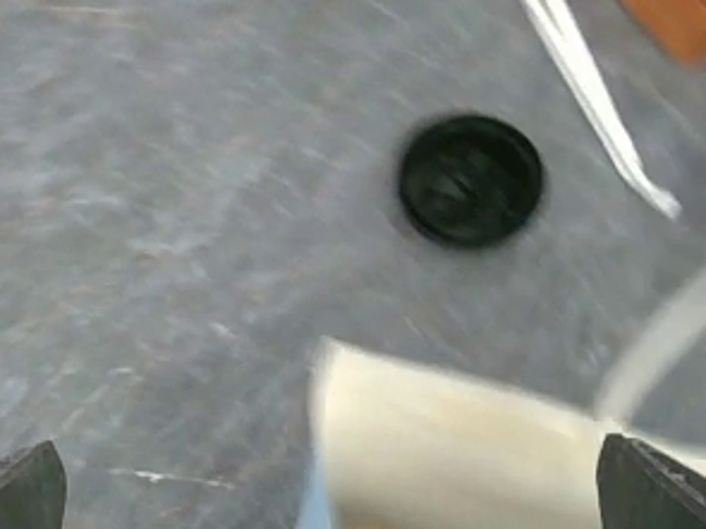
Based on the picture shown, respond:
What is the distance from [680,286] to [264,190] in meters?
0.258

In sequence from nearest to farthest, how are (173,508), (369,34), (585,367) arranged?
(173,508)
(585,367)
(369,34)

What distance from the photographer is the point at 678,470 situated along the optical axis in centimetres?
12.8

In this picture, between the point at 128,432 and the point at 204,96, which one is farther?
the point at 204,96

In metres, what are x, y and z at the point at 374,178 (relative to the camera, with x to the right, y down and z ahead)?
(0.013, -0.052, 0.585)

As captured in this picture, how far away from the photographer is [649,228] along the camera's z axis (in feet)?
1.920

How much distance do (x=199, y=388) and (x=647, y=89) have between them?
1.168 feet

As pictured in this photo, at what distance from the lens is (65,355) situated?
515 millimetres

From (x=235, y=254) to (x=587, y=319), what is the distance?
0.210 metres

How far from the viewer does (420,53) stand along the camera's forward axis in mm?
633

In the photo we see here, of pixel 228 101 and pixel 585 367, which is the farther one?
pixel 228 101

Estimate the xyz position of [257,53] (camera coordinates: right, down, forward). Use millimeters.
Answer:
(-62, -136, 622)

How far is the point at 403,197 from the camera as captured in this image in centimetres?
55.8

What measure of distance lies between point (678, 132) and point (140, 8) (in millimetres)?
361

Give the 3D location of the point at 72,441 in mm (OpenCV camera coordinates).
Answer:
(-150, 95, 493)

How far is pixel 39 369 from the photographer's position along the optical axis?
0.510 metres

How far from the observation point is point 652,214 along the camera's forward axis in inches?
23.23

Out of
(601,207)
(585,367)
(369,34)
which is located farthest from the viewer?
(369,34)

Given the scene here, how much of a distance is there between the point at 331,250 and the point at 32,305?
17.4 cm

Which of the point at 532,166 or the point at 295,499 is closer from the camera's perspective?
the point at 295,499

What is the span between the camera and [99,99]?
595 millimetres

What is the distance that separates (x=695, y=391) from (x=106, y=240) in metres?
0.352

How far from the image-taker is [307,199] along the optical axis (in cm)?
57.4
